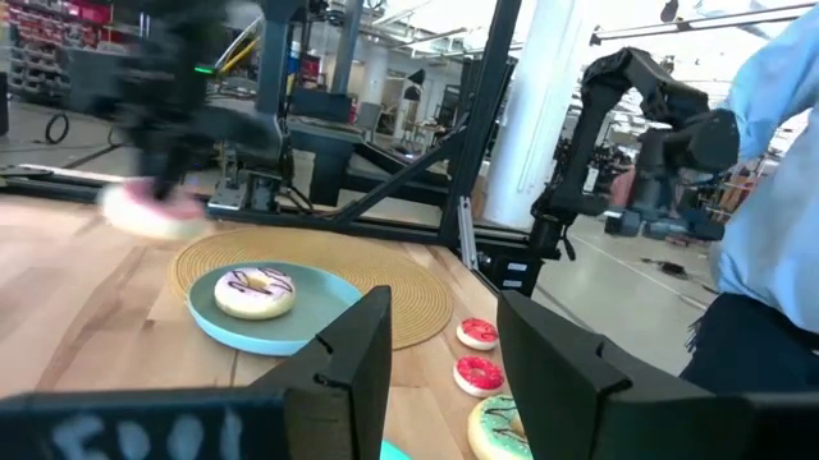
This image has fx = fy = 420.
(1) What gripper opening do I need for the white-purple donut at [254, 293]? Tell me briefly.
Solution: Around 2.6 inches across.
(2) Estimate the pink donut at [479, 376]'s real width, not how big it looks in the image. Tell me briefly.
Solution: roughly 1.6 inches
(3) depth from camera for the white-purple donut at [254, 293]
Answer in a sentence.
Solution: It's about 14.2 inches away.
